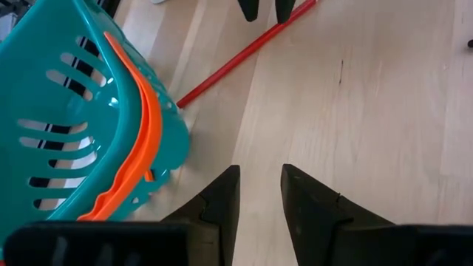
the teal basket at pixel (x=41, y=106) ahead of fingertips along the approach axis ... 0.153 meters.
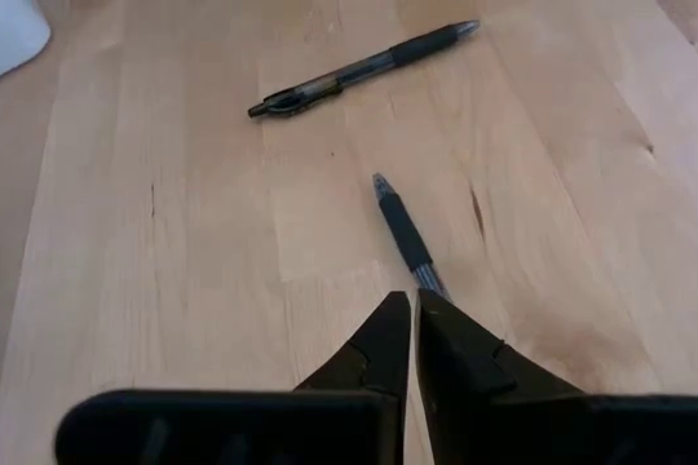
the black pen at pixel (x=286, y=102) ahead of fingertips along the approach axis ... 0.153 meters.
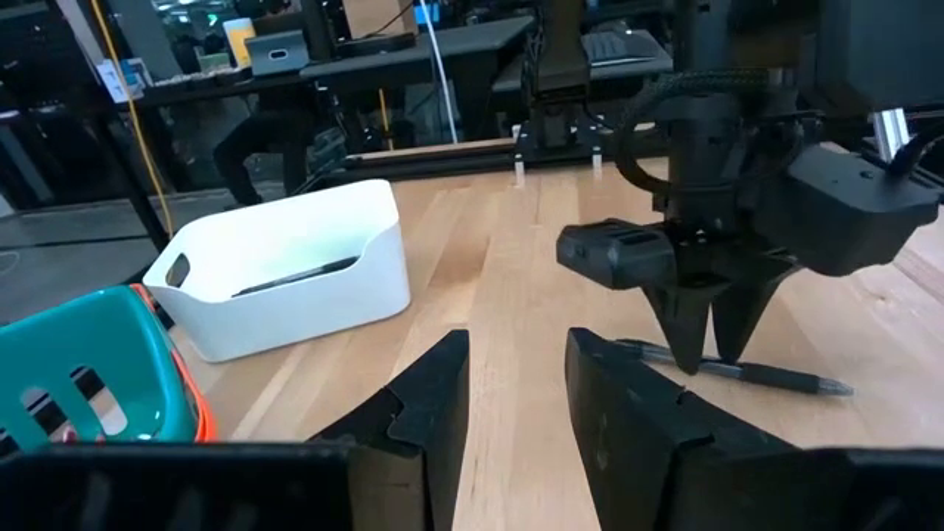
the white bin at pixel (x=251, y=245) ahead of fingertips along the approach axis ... 0.356 meters.
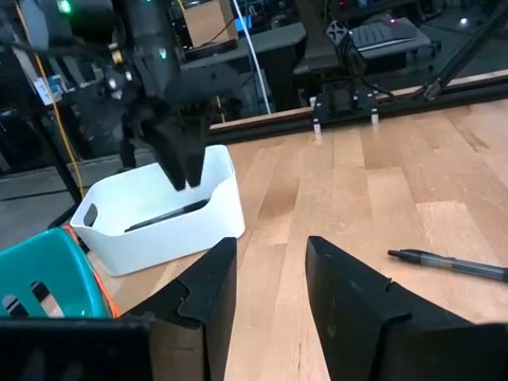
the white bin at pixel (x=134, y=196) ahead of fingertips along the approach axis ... 0.374 meters.
